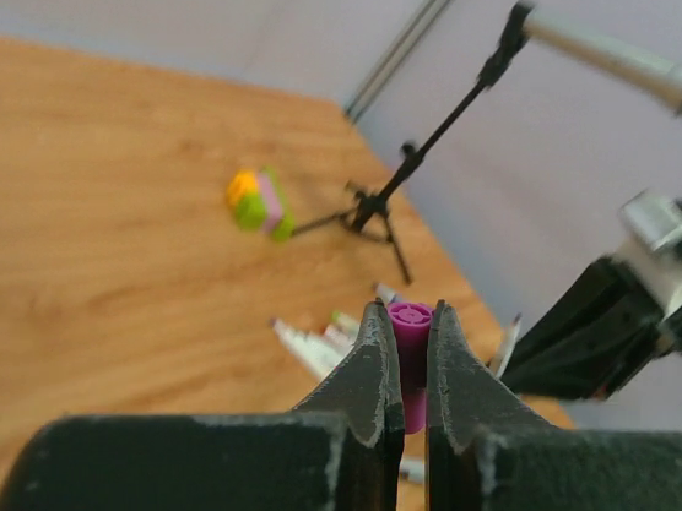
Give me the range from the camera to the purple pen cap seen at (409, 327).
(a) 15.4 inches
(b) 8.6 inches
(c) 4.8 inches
c
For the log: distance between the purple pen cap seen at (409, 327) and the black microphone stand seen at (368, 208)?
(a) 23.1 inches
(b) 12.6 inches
a
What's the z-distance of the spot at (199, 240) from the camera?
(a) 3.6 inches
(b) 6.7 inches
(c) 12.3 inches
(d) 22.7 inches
d
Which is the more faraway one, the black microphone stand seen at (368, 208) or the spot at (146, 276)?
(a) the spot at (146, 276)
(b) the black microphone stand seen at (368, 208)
b
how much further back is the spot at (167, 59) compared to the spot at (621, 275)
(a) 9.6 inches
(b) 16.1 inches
b
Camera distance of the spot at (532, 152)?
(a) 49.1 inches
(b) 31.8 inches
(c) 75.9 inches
b
